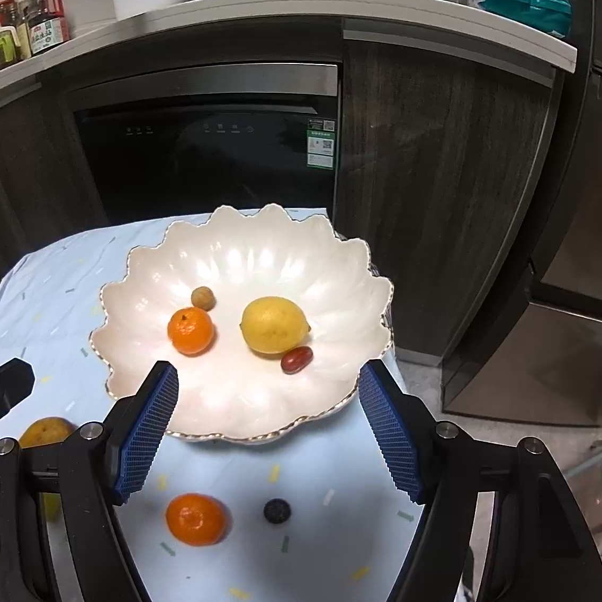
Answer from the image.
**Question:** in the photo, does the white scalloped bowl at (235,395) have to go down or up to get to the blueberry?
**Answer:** down

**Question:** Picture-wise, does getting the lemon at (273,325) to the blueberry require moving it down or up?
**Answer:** down

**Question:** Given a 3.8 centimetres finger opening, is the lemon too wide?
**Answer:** yes

